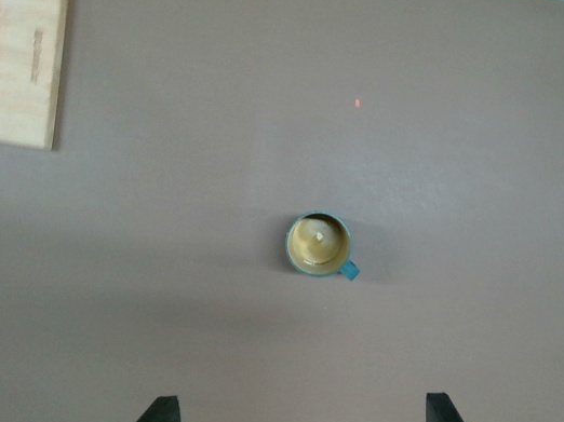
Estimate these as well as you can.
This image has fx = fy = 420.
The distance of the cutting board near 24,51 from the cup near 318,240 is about 46 cm.
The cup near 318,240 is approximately 9 cm in width.
